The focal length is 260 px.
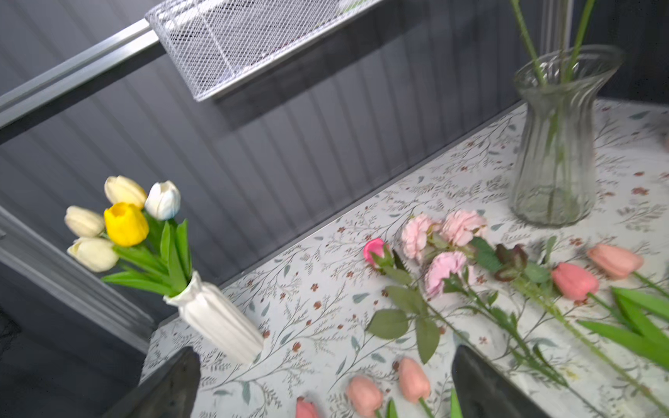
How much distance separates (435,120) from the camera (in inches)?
25.88

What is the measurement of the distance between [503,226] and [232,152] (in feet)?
1.694

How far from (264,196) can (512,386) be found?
22.11 inches

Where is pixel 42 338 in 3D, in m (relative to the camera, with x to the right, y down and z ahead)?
(-0.515, 0.213, 0.431)

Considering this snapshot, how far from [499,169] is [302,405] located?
1.754 feet

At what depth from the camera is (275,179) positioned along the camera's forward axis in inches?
22.94

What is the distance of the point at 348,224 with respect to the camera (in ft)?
1.970

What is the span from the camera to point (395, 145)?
65.0cm

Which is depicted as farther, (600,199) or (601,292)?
(600,199)

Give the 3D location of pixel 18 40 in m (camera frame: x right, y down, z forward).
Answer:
(-0.456, -0.228, 0.355)

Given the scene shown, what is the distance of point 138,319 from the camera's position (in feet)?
1.977

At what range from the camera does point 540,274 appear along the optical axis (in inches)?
13.59

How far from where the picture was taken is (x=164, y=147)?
0.479 meters

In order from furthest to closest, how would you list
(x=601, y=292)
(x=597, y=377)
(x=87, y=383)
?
(x=87, y=383) → (x=601, y=292) → (x=597, y=377)

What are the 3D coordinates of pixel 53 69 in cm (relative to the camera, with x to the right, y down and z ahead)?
(-42.3, -19.6, 37.1)

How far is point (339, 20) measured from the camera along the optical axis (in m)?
0.387

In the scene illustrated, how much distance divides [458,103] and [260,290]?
0.628 meters

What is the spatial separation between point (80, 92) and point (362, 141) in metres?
0.523

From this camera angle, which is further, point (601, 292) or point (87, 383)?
point (87, 383)

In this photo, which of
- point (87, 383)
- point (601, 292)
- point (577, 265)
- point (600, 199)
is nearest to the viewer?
point (601, 292)

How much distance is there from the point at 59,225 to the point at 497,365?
754 millimetres

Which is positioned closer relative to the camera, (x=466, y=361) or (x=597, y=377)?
(x=466, y=361)

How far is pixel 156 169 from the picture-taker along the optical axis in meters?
0.491
